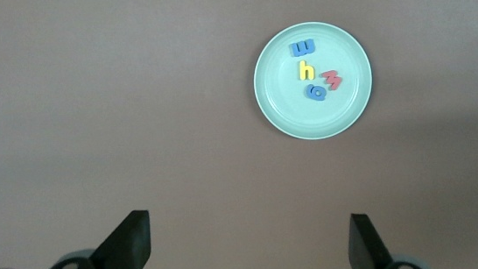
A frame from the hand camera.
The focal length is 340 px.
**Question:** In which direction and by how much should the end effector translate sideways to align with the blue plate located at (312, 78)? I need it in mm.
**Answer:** It comes to 82mm to the right.

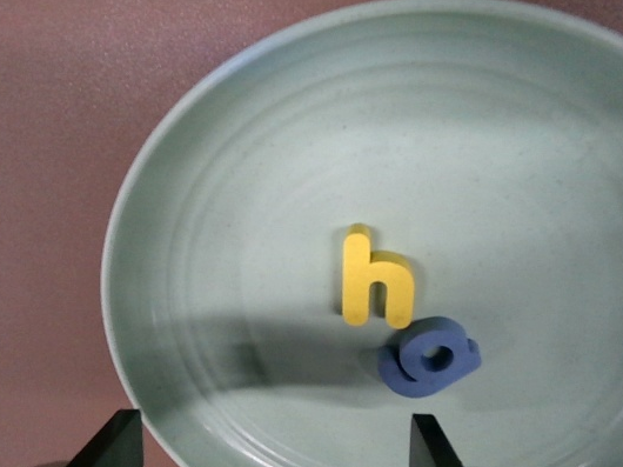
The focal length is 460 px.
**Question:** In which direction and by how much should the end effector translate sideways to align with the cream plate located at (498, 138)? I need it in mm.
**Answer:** It comes to 67mm to the right.

